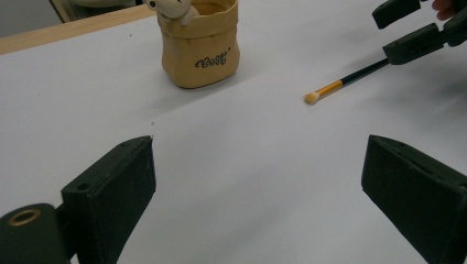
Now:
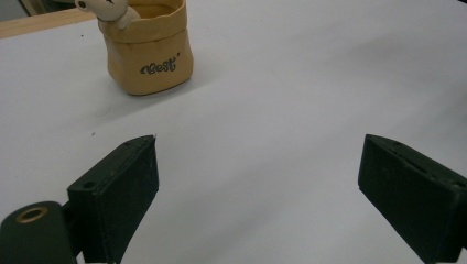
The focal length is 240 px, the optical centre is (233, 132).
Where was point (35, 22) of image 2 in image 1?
[85, 24]
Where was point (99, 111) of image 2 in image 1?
[155, 103]
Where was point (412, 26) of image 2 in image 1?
hidden
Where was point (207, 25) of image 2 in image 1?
[246, 23]
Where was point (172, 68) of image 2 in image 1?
[222, 62]
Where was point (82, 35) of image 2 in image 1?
[130, 34]
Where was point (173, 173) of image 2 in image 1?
[229, 159]
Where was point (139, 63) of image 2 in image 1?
[195, 57]
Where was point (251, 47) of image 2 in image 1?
[290, 43]
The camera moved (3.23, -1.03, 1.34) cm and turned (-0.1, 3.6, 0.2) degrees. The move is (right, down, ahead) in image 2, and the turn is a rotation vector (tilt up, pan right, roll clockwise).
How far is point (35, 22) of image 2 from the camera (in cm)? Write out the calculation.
Same point in image 1: (85, 24)
Lens distortion: small
With the camera's turn undone = (85, 24) rotated by (0.1, -3.6, -0.2) degrees = (63, 19)
Shift in x = 63 - 35 = 28 px
Pixels from centre = 63 - 233 = -170 px
Depth = (focal length · move right - pixels from centre · move ahead) / shift = (240 · 3.23 - (-170) · 1.34) / 28 = (775.2 - (-227.8)) / 28 = 1003 / 28 = 35.8 cm
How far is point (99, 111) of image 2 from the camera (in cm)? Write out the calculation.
Same point in image 1: (155, 103)
Lens distortion: small
With the camera's turn undone = (155, 103) rotated by (0.1, -3.6, -0.2) degrees = (138, 102)
Shift in x = 138 - 99 = 39 px
Pixels from centre = 138 - 233 = -95 px
Depth = (focal length · move right - pixels from centre · move ahead) / shift = (240 · 3.23 - (-95) · 1.34) / 39 = (775.2 - (-127.3)) / 39 = 902.5 / 39 = 23.1 cm
